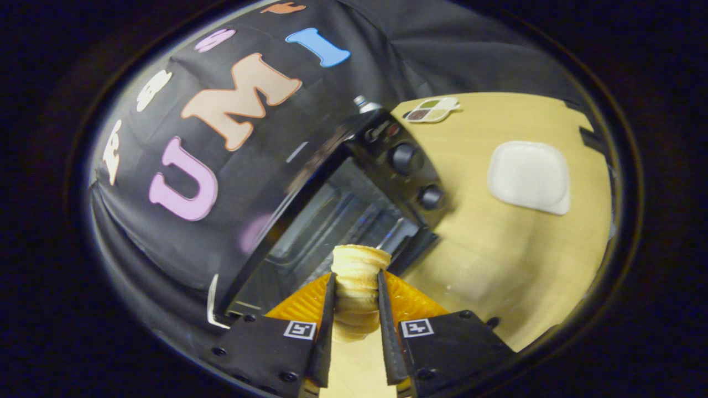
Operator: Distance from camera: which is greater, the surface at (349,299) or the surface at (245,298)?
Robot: the surface at (245,298)
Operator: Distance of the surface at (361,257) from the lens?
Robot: 5 inches
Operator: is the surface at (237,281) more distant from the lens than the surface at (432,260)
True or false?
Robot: false
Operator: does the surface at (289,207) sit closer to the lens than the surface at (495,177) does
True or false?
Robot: true
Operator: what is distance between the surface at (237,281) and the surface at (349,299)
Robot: 4 inches
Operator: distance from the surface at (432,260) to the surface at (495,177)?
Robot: 7 inches
